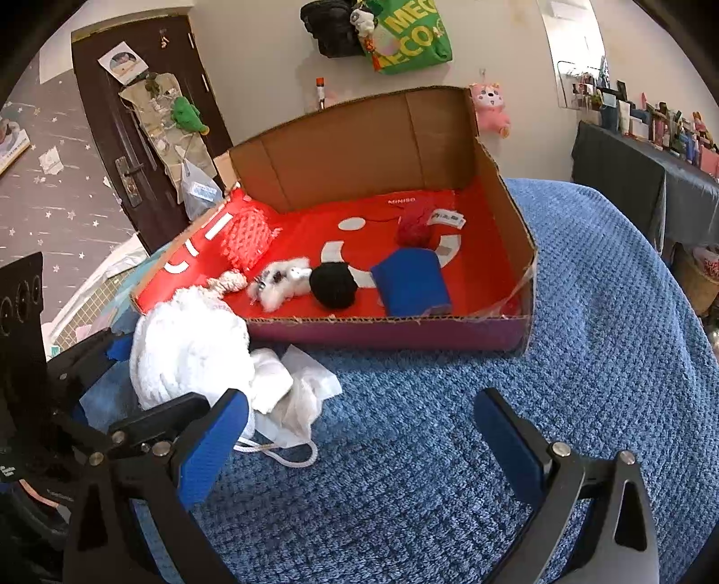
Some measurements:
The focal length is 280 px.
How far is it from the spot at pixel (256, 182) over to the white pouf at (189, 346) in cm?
35.1 cm
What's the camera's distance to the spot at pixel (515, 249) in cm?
13.1 cm
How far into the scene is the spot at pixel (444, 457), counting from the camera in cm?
11.4 cm
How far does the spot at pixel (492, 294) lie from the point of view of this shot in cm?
16.6 cm
